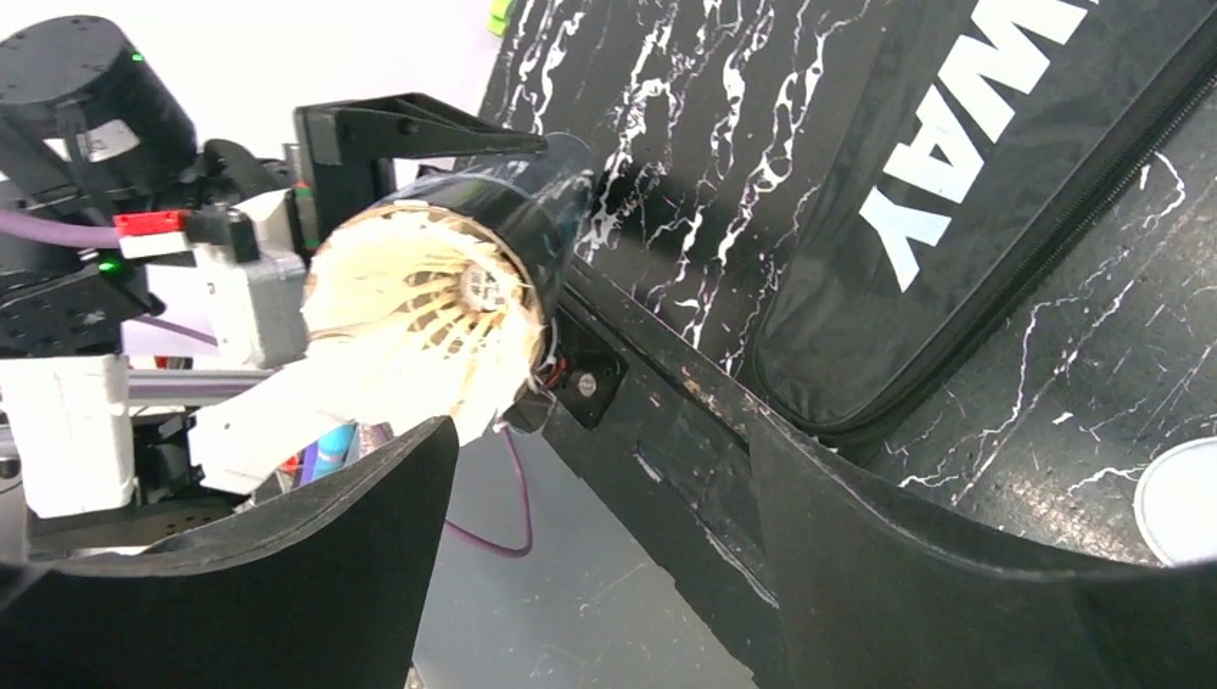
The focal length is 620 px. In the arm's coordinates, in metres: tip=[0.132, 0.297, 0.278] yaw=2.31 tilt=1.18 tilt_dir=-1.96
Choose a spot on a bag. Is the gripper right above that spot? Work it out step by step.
Bag: pixel (1025, 96)
Going straight down, the gripper lands at: (963, 432)
Gap right in the picture ≈ 0.044 m
Gap up in the picture ≈ 0.164 m
Picture right, in the arm's axes = (cos(yaw), sin(yaw)) = (cos(2.31), sin(2.31)) = (-0.674, 0.739)
Picture up, in the arm's axes = (-sin(yaw), cos(yaw)) = (-0.739, -0.674)
Move = gap right × picture right + gap up × picture up = 0.044 × (-0.674, 0.739) + 0.164 × (-0.739, -0.674) = (-0.151, -0.078) m
Target = tip + move = (0.132, 0.297) + (-0.151, -0.078) = (-0.019, 0.219) m
Distance to move = √((-0.151)² + (-0.078)²) = 0.170 m
Lined up (within 0.02 m)? 0.170 ≥ 0.02, so no
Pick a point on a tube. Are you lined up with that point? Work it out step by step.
Tube: pixel (23, 226)
Going straight down, the gripper lands at: (963, 432)
Gap right in the picture ≈ -0.254 m
Gap up in the picture ≈ 0.088 m
Picture right, in the arm's axes = (cos(yaw), sin(yaw)) = (cos(2.31), sin(2.31)) = (-0.674, 0.739)
Picture up, in the arm's axes = (-sin(yaw), cos(yaw)) = (-0.739, -0.674)
Move = gap right × picture right + gap up × picture up = -0.254 × (-0.674, 0.739) + 0.088 × (-0.739, -0.674) = (0.106, -0.247) m
Target = tip + move = (0.132, 0.297) + (0.106, -0.247) = (0.238, 0.050) m
Distance to move = √(0.106² + (-0.247)²) = 0.269 m
Lined up (within 0.02 m)? 0.269 ≥ 0.02, so no
